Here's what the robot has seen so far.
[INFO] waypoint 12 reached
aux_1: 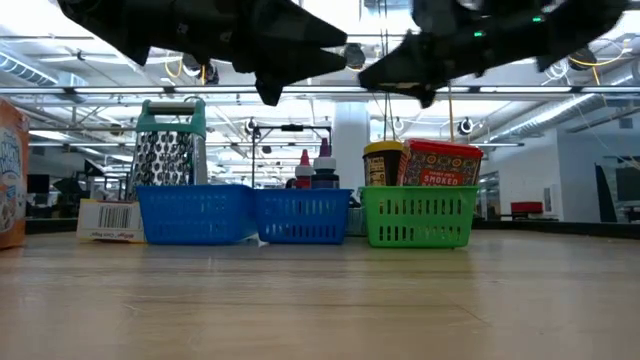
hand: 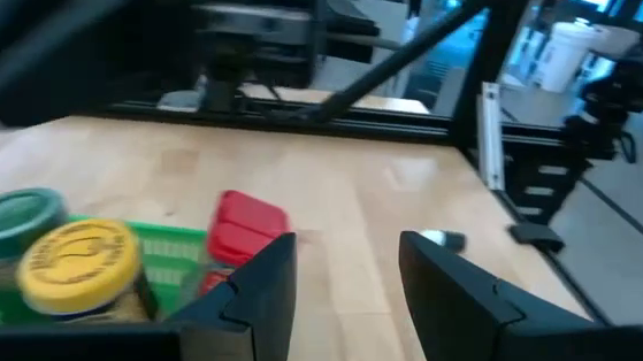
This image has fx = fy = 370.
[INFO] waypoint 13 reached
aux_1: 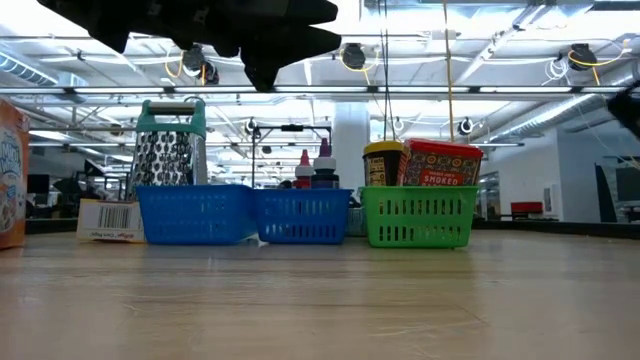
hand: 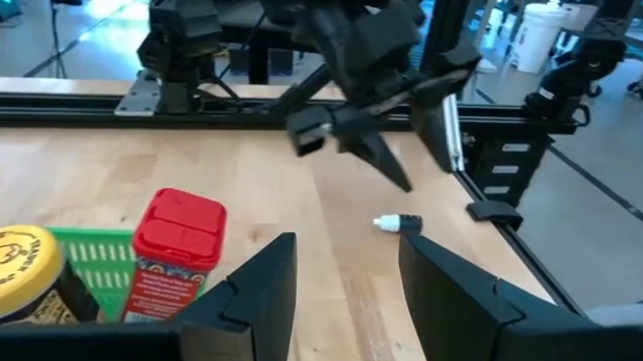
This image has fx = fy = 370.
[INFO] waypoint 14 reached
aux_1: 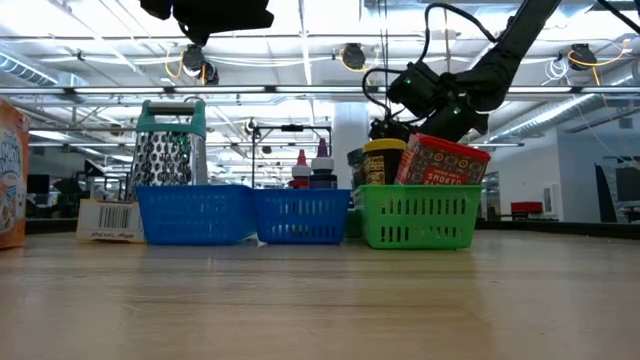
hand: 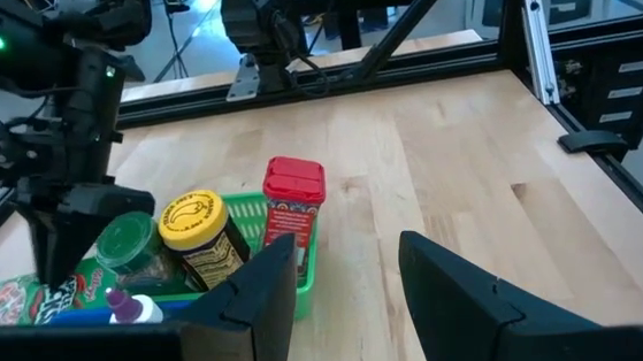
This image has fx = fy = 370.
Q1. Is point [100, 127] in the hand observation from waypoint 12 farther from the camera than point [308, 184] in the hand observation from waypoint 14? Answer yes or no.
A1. Yes

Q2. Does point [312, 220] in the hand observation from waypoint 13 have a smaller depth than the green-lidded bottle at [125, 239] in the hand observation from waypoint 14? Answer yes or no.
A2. No

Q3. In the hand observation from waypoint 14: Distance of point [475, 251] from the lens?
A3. 32.7cm

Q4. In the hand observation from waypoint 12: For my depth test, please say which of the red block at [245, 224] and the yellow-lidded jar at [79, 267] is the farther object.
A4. The red block

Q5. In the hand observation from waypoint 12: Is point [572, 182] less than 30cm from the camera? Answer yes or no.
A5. No

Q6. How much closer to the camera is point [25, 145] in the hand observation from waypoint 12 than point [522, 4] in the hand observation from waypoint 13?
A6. 330.8cm

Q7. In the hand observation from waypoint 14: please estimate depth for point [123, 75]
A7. 33.5cm

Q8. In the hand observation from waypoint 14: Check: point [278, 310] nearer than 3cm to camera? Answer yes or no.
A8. No

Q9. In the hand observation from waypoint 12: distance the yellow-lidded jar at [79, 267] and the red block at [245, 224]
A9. 8.4cm

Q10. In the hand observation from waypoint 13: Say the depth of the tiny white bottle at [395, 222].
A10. 37.6cm

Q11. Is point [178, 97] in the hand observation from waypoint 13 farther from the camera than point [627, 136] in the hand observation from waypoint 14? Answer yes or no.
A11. No

